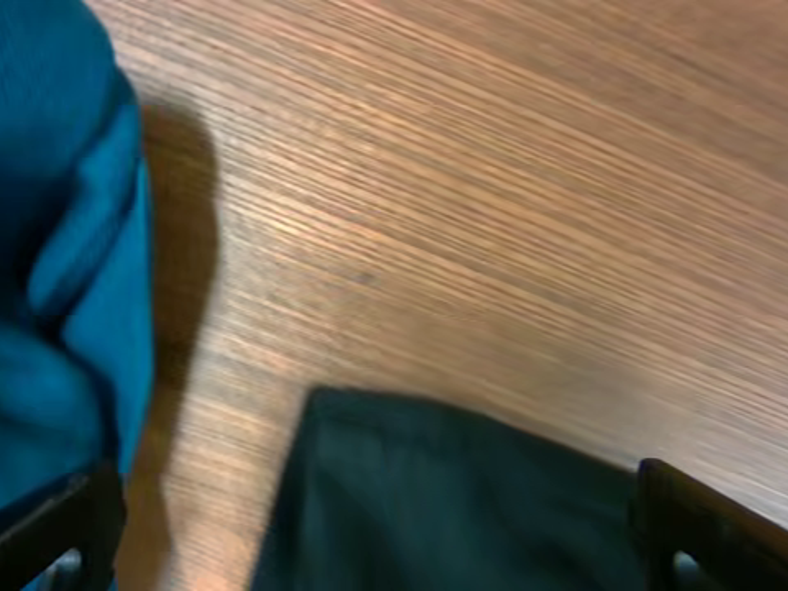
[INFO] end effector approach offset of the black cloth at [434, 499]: 53 mm
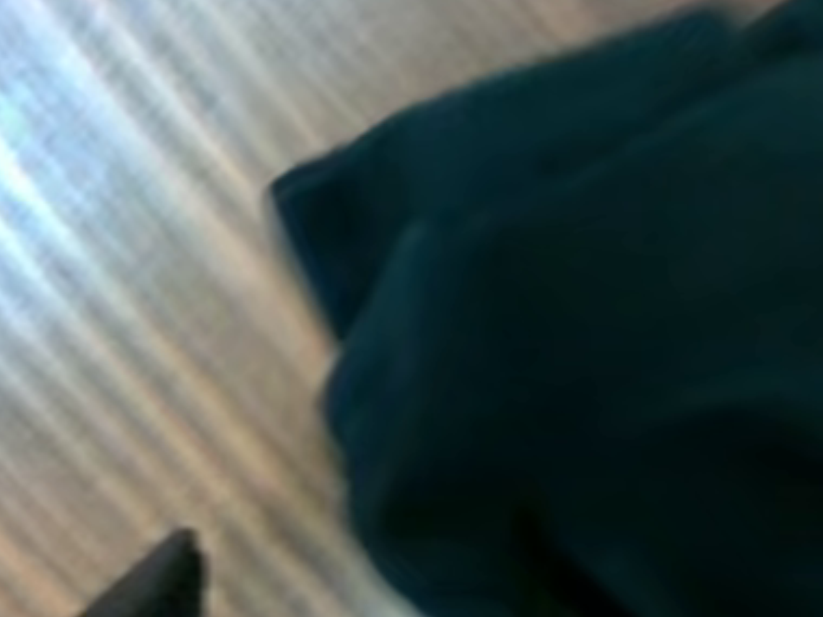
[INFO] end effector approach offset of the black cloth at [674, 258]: 12 mm
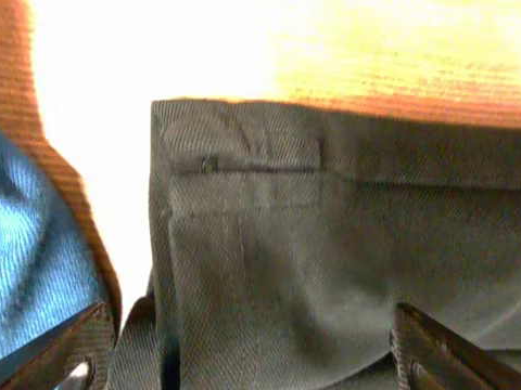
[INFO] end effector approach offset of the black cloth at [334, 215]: 16 mm
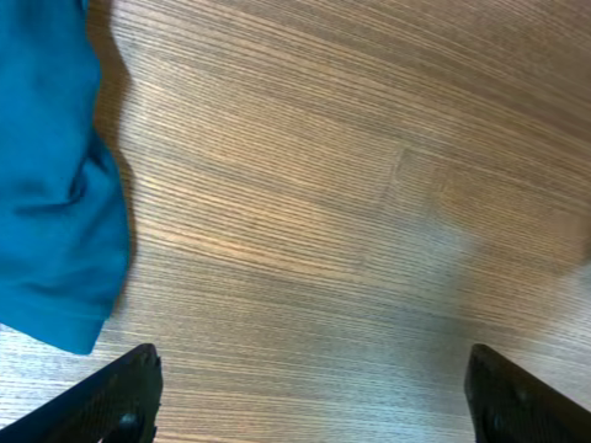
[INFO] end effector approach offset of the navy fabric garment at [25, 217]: 93 mm
